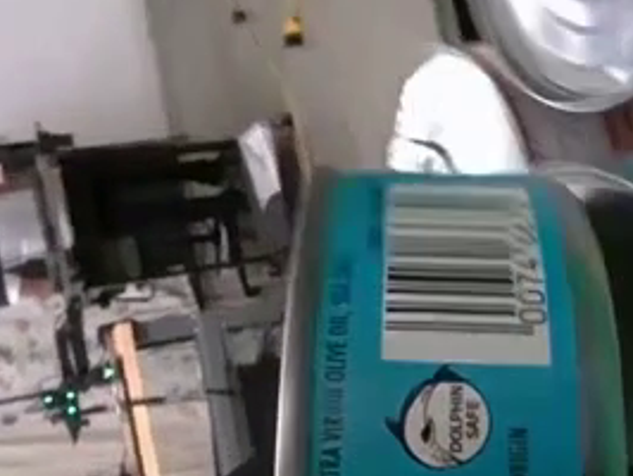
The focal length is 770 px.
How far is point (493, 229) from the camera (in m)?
0.087
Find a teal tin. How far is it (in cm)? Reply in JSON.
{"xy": [455, 431], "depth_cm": 7.4}
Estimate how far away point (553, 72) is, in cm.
17.1
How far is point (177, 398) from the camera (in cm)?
306.0
